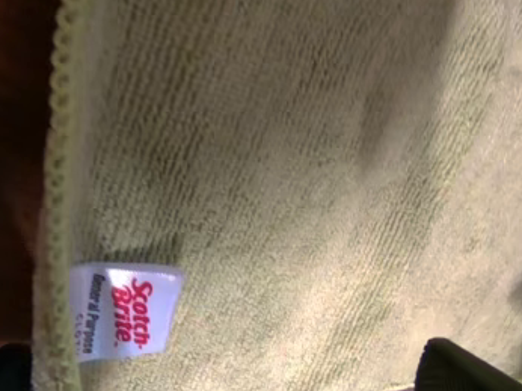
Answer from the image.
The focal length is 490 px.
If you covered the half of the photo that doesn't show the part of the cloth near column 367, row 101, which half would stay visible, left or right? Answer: right
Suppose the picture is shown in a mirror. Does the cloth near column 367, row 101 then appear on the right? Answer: no
